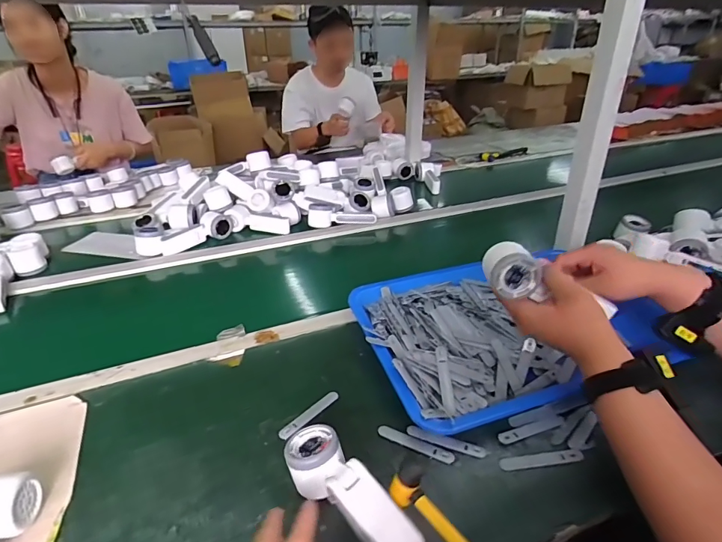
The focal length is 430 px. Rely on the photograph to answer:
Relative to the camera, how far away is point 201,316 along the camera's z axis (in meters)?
1.236

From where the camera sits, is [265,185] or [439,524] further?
[265,185]

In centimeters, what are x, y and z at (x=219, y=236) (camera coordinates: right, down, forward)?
(-34.1, -8.2, 102.8)

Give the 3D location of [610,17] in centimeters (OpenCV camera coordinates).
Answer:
(40.2, -40.9, 68.9)

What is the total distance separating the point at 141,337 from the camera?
116.0cm

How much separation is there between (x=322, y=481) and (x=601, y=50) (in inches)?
30.91

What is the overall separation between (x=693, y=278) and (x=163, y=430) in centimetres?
71.1

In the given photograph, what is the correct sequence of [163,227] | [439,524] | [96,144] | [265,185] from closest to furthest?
[439,524]
[163,227]
[265,185]
[96,144]

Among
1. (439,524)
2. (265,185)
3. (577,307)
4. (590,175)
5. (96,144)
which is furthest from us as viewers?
(96,144)

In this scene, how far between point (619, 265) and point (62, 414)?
0.775m

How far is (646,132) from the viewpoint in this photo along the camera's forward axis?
217.1 cm

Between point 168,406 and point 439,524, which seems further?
point 168,406

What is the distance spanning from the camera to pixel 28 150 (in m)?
1.468

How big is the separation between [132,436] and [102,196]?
2.928 ft

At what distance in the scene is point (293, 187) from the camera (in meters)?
1.099

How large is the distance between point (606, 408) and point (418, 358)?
8.76 inches

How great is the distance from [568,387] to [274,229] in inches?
29.25

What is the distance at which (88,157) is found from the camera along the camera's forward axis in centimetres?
152.2

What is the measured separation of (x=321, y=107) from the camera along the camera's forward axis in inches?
75.51

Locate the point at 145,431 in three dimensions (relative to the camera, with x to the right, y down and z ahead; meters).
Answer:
(-0.268, 0.200, 0.532)

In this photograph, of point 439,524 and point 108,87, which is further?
point 108,87

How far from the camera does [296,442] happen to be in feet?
1.521

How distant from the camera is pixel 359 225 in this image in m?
1.070
